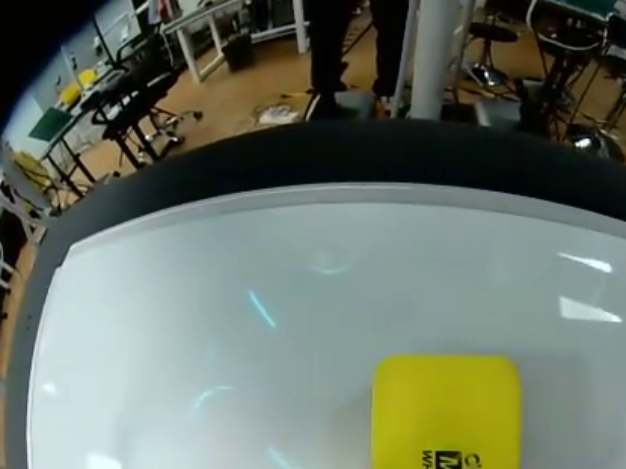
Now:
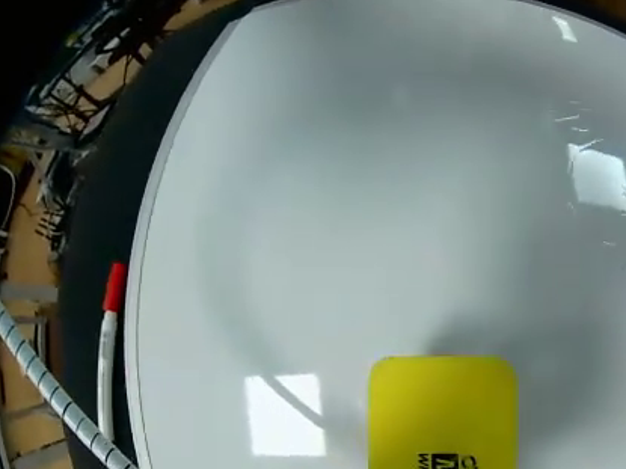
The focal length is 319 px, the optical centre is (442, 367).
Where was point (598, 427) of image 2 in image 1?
out of view
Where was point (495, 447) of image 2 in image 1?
moved
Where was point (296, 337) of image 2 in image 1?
out of view
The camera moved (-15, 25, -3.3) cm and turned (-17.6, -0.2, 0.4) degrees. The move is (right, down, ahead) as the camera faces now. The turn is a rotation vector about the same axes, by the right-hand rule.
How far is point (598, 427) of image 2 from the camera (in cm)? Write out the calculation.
In image 1: out of view, so can't triangulate
Estimated depth ≈ 18.5 cm
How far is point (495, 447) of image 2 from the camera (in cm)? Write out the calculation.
In image 1: it moved, so can't triangulate
Estimated depth ≈ 9.2 cm
